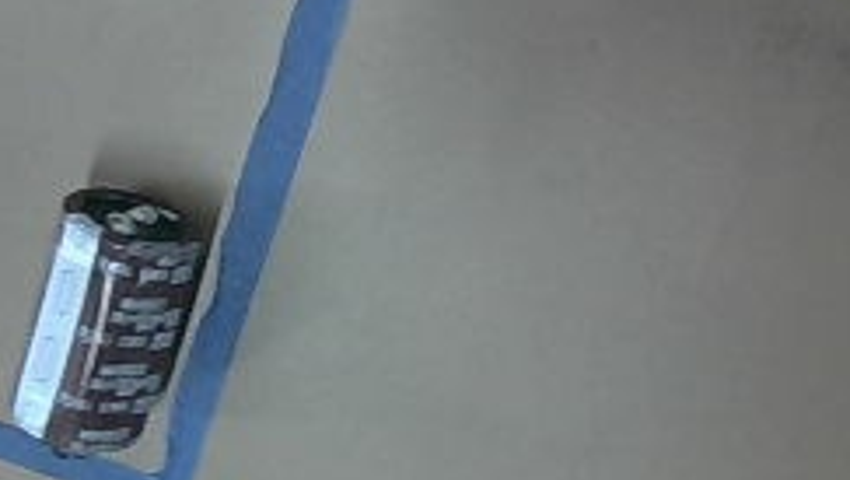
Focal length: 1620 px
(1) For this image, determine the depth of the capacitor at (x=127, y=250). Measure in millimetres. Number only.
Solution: 333
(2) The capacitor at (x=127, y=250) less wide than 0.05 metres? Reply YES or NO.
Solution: YES.
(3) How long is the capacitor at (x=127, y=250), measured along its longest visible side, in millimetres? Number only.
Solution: 57
